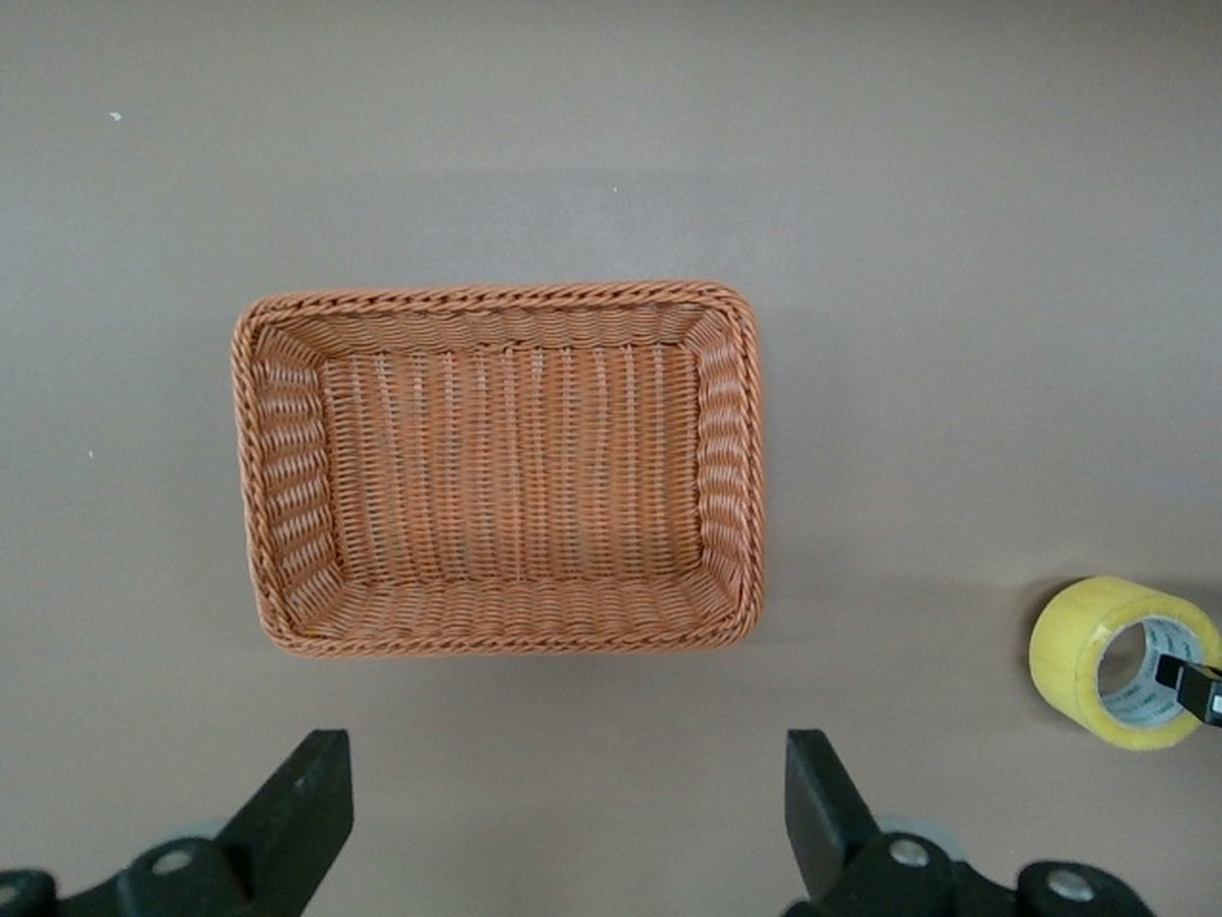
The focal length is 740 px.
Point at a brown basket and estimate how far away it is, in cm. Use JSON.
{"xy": [489, 469], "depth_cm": 55.1}
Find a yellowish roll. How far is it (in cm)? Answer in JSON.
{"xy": [1138, 717], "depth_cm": 53.7}
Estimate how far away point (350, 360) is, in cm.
53.9
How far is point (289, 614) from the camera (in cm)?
50.7
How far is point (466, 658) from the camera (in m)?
0.570
